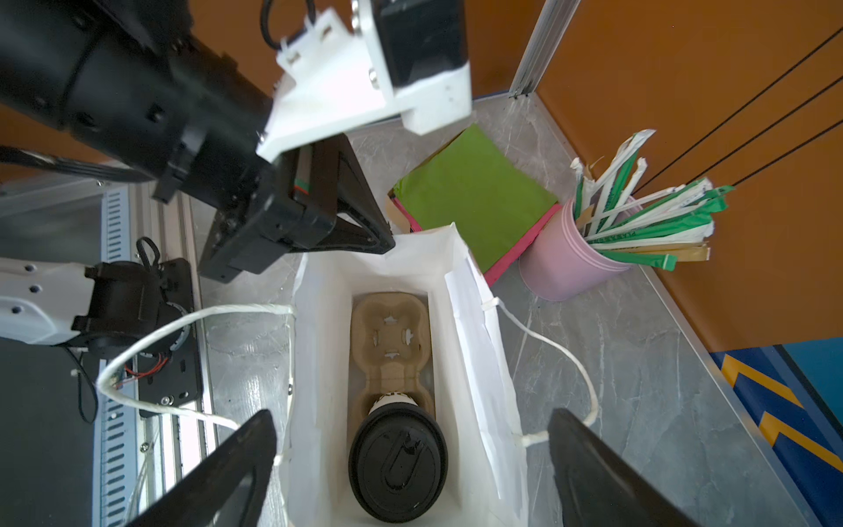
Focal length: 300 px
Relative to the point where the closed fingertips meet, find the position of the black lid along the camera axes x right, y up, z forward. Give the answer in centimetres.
[-0.9, -10.7, 15.7]
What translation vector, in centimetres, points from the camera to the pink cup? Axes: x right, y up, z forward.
[20.4, -1.3, 40.5]
